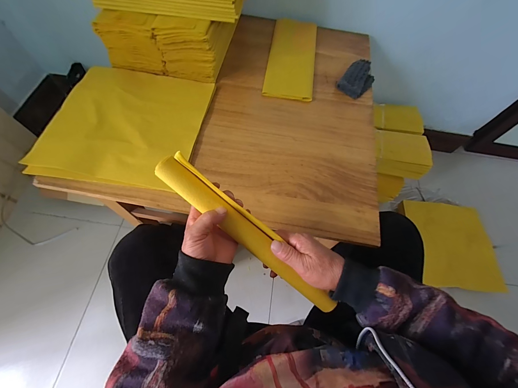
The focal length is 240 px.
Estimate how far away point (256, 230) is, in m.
0.317
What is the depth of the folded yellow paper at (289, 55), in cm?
65.3
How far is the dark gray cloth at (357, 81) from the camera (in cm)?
60.8
